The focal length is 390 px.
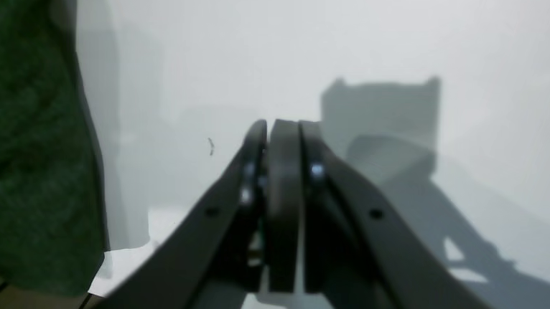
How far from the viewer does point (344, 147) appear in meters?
0.136

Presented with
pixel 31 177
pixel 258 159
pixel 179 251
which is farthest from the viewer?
pixel 31 177

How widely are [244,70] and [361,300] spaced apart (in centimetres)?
9.1

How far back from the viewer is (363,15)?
4.79 inches

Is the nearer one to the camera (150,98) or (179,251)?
(179,251)

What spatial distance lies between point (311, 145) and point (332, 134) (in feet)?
0.123

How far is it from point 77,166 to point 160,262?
0.117m

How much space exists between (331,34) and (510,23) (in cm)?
5.1

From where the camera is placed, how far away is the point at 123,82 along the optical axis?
0.509 ft

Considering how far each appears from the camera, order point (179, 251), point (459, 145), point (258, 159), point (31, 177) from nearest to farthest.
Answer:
point (179, 251), point (258, 159), point (459, 145), point (31, 177)

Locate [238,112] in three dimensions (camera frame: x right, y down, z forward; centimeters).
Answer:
(-1.3, -1.5, 14.4)

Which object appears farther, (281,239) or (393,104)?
(393,104)

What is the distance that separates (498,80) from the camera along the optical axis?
11.5 cm

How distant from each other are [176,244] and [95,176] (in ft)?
0.383

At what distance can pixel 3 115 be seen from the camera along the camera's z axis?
154mm

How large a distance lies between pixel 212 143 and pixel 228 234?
78 millimetres

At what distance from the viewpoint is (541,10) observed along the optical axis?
0.107 meters

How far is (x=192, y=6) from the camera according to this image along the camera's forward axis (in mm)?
137

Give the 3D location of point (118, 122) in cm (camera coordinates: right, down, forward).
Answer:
(-6.2, -1.2, 16.2)

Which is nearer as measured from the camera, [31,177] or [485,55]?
[485,55]

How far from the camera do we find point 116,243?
18.6cm

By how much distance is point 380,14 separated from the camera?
120 millimetres

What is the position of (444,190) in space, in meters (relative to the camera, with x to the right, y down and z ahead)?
(0.057, 0.012, 0.130)
